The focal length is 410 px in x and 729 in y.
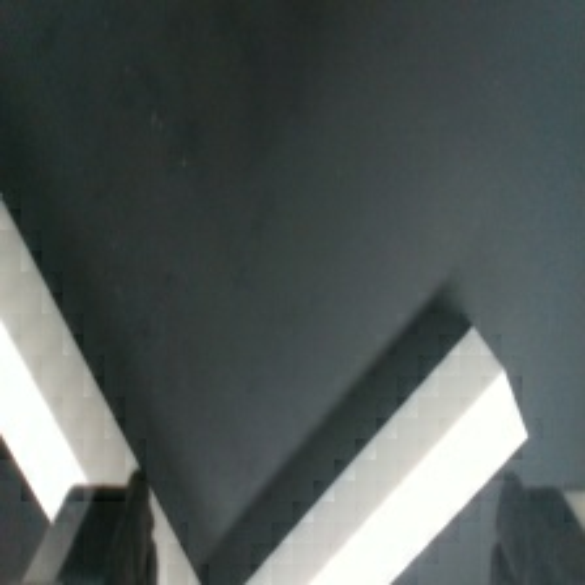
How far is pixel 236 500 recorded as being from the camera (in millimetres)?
217

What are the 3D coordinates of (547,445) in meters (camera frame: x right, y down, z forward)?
(0.127, 0.045, 0.209)

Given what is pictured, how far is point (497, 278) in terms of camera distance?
0.200m

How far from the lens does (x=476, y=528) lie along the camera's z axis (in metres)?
0.215

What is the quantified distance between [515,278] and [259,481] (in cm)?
13.9

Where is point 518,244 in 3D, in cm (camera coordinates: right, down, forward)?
(10.6, -1.2, 19.7)

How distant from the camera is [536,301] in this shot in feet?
0.659

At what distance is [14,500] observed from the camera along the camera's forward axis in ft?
0.663

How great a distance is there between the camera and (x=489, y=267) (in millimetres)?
199

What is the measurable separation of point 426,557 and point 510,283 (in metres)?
0.090

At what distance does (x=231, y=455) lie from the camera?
212 mm

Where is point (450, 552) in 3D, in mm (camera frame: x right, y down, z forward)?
(81, 78, 217)

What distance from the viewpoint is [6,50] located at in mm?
186

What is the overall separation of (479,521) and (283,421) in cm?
10.6

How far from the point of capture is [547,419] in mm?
207
